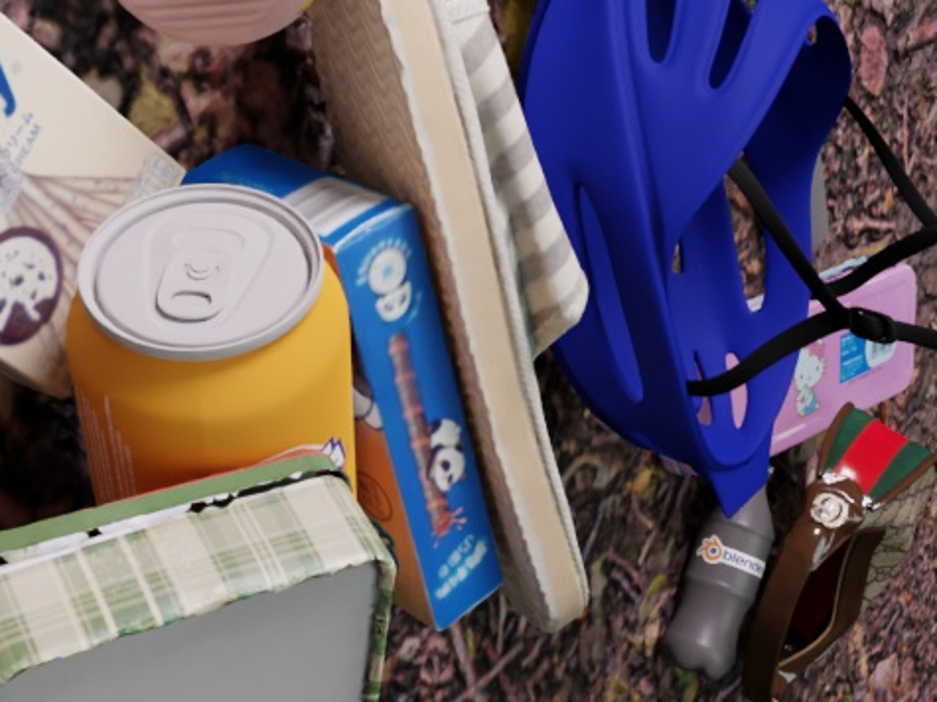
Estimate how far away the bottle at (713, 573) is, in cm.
88.4
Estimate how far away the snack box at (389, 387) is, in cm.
59.4
